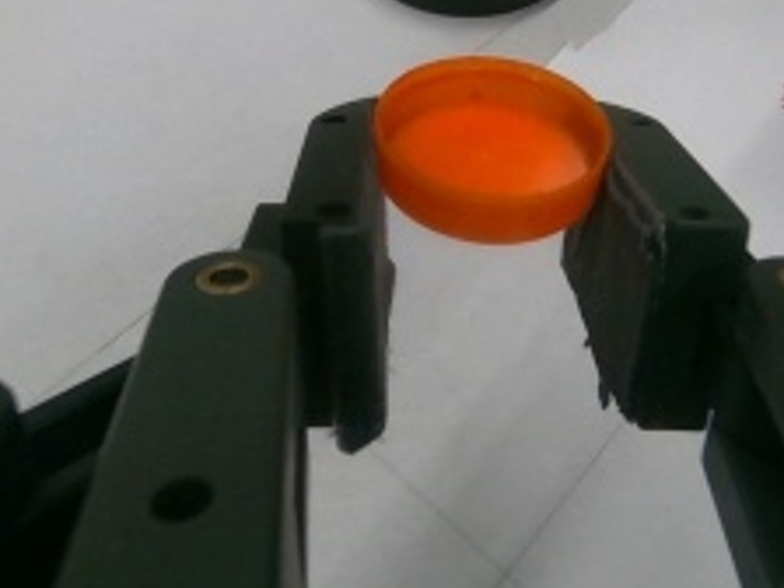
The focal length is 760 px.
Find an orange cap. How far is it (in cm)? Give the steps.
Pixel: (491, 131)
Endpoints: (379, 150), (610, 150)
Span in the image = 610 − 379 = 231 px
Actual span ≈ 2.5 cm
Distance = focal length × actual span ÷ span in the image = 760 × 2.5 ÷ 231 = 8.2 cm
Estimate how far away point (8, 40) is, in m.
0.216
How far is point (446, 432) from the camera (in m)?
0.154
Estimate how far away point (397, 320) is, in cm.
16.8
